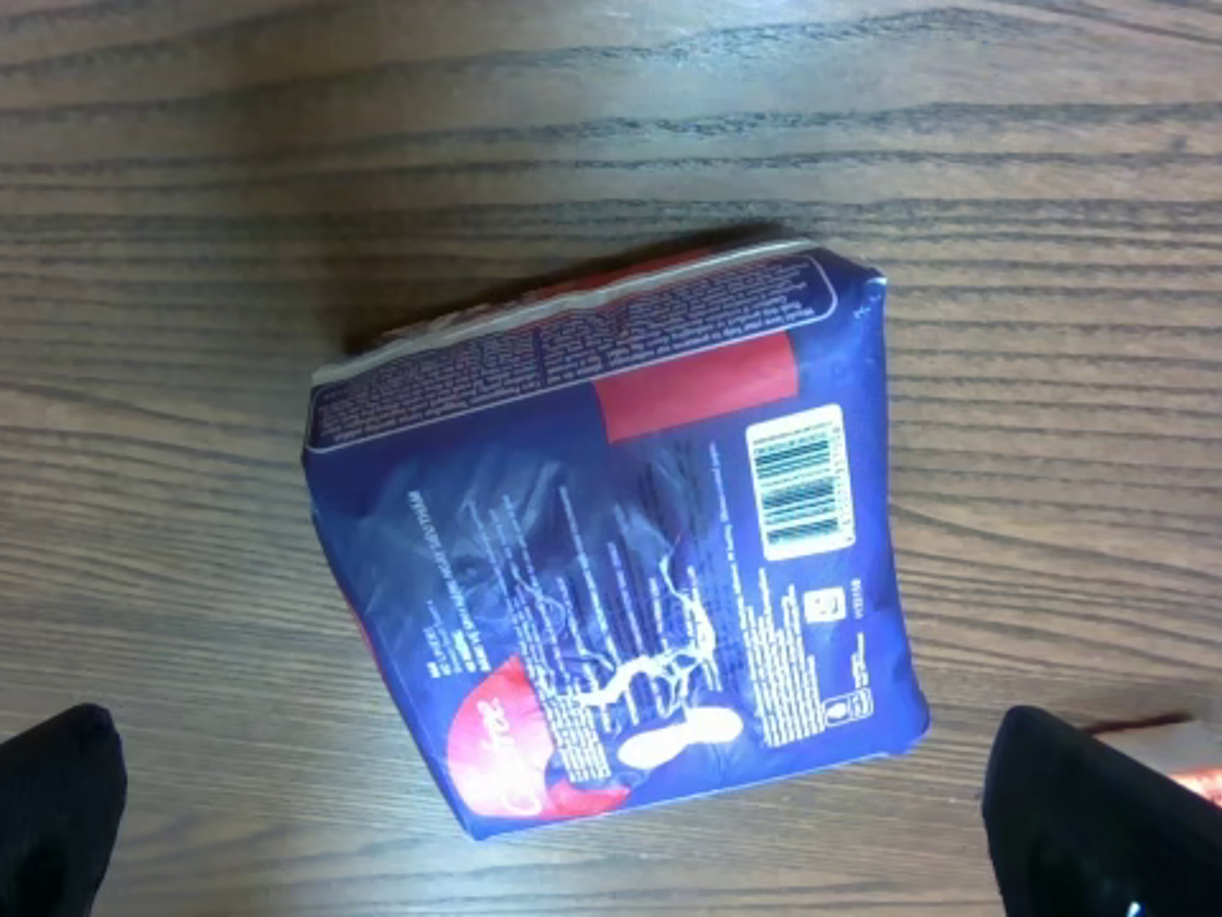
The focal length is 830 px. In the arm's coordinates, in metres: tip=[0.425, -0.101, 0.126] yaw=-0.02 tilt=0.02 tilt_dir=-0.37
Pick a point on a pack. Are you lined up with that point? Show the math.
Pack: pixel (594, 457)
Spot straight below the gripper: (525, 464)
Offset right in the image ~ 0.014 m
Offset up in the image ~ 0.002 m
Image right, in the arm's axes = (cos(yaw), sin(yaw)) = (cos(-0.02), sin(-0.02)) = (1.000, -0.020)
Image up, in the arm's axes = (-sin(yaw), cos(yaw)) = (0.020, 1.000)
Move = offset right * image right + offset up * image up = 0.014 * (1.000, -0.020) + 0.002 * (0.020, 1.000) = (0.014, 0.002) m
Target = tip + move = (0.425, -0.101) + (0.014, 0.002) = (0.439, -0.099) m
Distance to move = sqrt(0.014**2 + 0.002**2) = 0.014 m
Lined up (within 0.02 m)? 0.014 < 0.02, so yes
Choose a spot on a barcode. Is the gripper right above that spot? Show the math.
Barcode: pixel (798, 444)
Spot straight below the gripper: (525, 464)
Offset right in the image ~ 0.053 m
Offset up in the image ~ 0.005 m
Image right, in the arm's axes = (cos(yaw), sin(yaw)) = (cos(-0.02), sin(-0.02)) = (1.000, -0.020)
Image up, in the arm's axes = (-sin(yaw), cos(yaw)) = (0.020, 1.000)
Move = offset right * image right + offset up * image up = 0.053 * (1.000, -0.020) + 0.005 * (0.020, 1.000) = (0.053, 0.004) m
Target = tip + move = (0.425, -0.101) + (0.053, 0.004) = (0.478, -0.097) m
Distance to move = sqrt(0.053**2 + 0.004**2) = 0.053 m
Lined up (within 0.02 m)? 0.053 >= 0.02, so no
